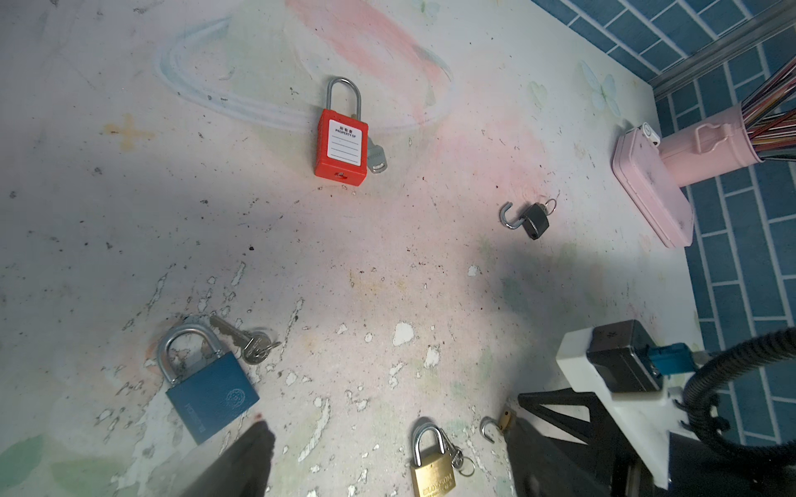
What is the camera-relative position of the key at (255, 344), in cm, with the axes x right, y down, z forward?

(-8.9, 4.6, 18.9)

